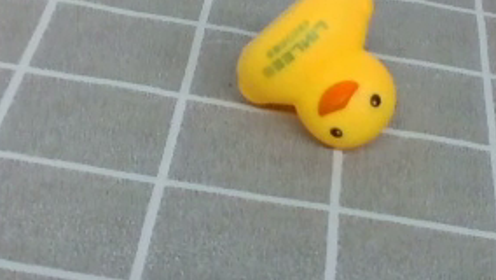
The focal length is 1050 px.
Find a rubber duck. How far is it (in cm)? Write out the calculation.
Pixel: (318, 63)
Edges: (295, 4), (333, 148)
Apparent size = √((333 − 295)² + (148 − 4)²) = 149 px
True size ≈ 4.2 cm
Distance = focal length × true size / apparent size = 1050 × 4.2 / 149 = 29.6 cm
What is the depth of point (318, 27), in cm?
29.1
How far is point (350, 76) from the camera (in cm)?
29.3
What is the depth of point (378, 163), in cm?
30.7
